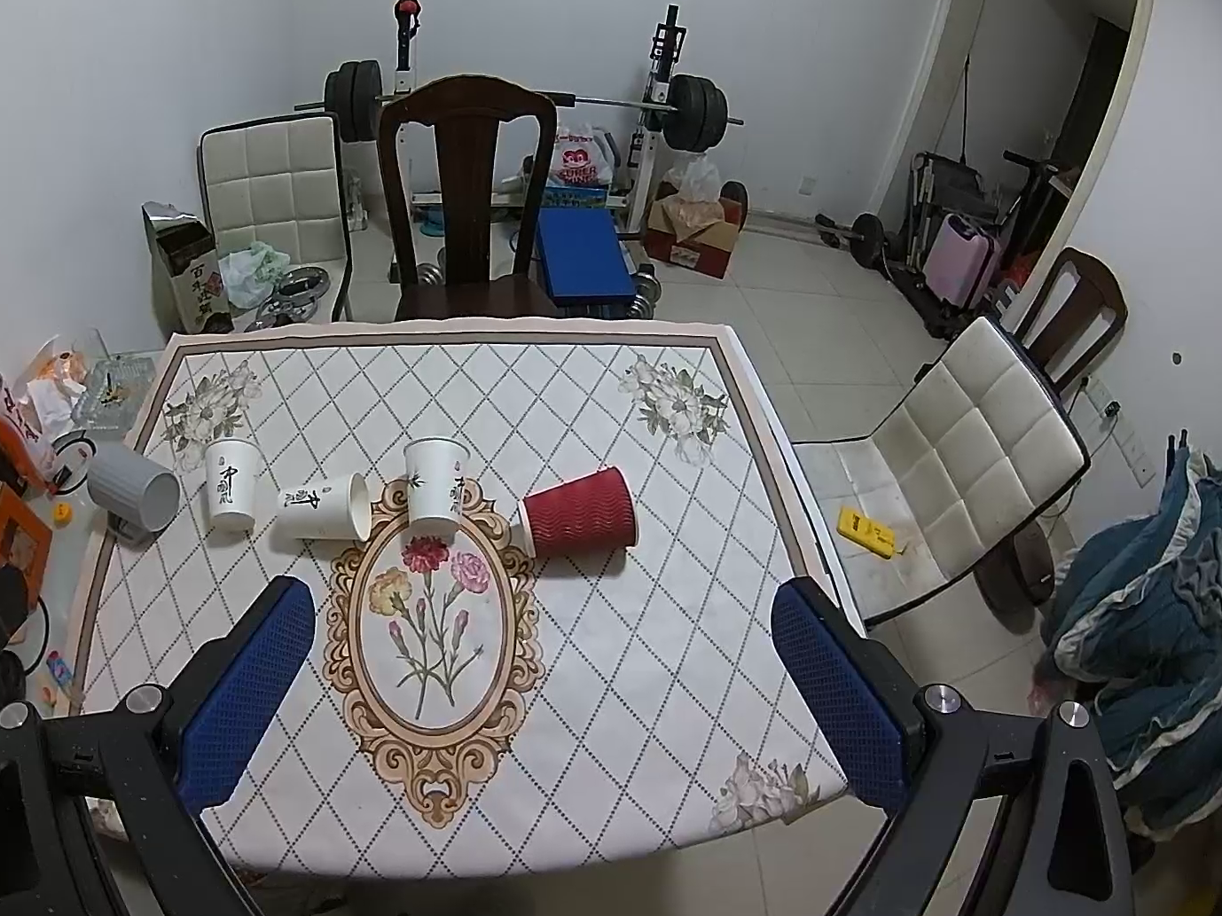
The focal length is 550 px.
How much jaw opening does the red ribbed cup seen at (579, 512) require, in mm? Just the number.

72

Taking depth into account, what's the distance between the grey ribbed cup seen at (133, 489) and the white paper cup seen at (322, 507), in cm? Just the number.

23.6

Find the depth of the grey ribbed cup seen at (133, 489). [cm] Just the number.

48.1

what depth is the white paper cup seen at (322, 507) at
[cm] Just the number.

51.6

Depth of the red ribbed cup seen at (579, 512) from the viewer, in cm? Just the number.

53.1

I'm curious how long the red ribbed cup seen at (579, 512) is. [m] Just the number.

0.108

